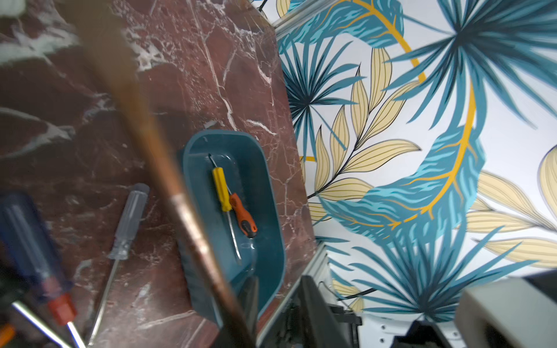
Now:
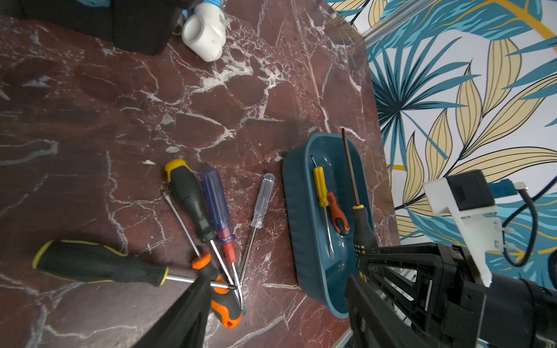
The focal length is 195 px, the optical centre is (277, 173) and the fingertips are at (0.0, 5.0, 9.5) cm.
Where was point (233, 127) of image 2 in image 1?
[67, 123]
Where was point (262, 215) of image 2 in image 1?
[127, 242]
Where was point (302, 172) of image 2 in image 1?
[181, 180]
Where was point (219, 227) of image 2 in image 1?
[35, 278]
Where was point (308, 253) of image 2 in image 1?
[199, 275]
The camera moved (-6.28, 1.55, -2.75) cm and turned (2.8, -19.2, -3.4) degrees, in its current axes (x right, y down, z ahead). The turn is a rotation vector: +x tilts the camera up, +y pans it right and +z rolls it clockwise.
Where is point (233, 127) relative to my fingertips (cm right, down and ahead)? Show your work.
In image 1: (67, 123)
Lens distortion: small
With the camera's turn undone = (67, 123) rotated by (-2.8, 19.2, 3.4) degrees = (177, 135)
Parallax in x = 177 - 233 = -56 px
Pixels from centre = 177 - 277 = -100 px
Depth = (focal length * move right - pixels from centre * move ahead) / parallax = (195 * (-6.28) - (-100) * (-2.75)) / (-56) = (-1224.6 - 275) / (-56) = -1499.6 / (-56) = 26.8 cm
Right of the camera: about -6.2 cm
Down from the camera: about -5.9 cm
Offset = (right, down, depth) - fingertips = (-6.2, -5.9, 26.8) - (0.0, 5.0, 9.5) = (-6.2, -10.9, 17.3) cm
Between the fingers? no
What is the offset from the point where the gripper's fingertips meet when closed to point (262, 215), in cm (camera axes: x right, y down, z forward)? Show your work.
In image 1: (127, 242)
Lens distortion: small
With the camera's turn undone = (127, 242) rotated by (-2.8, 19.2, 3.4) degrees = (208, 234)
Parallax in x = 208 - 262 = -54 px
Pixels from centre = 208 - 277 = -69 px
Depth = (focal length * move right - pixels from centre * move ahead) / parallax = (195 * (-6.28) - (-69) * (-2.75)) / (-54) = (-1224.6 - 189.75) / (-54) = -1414.35 / (-54) = 26.2 cm
Right of the camera: about -2.1 cm
Down from the camera: about 5.3 cm
Offset = (right, down, depth) - fingertips = (-2.1, 5.3, 26.2) - (0.0, 5.0, 9.5) = (-2.1, 0.3, 16.7) cm
Between the fingers? no
